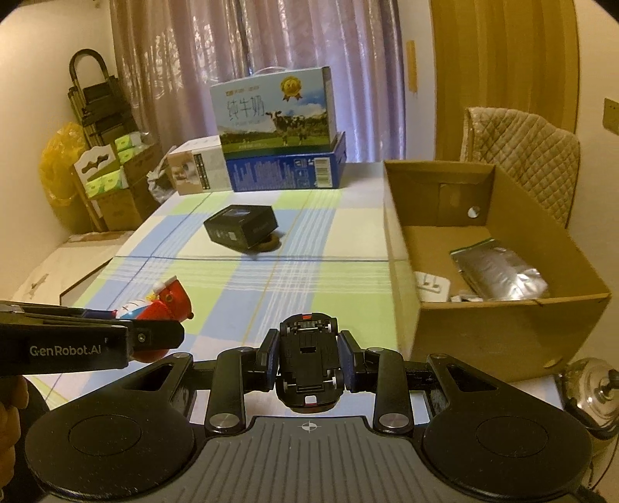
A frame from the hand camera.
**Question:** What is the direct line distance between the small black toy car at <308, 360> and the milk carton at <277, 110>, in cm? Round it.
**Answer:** 58

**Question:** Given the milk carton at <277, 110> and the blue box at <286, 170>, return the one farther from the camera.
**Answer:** blue box

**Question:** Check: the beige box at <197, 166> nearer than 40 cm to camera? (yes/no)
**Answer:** No.

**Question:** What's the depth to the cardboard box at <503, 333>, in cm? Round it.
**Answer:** 19

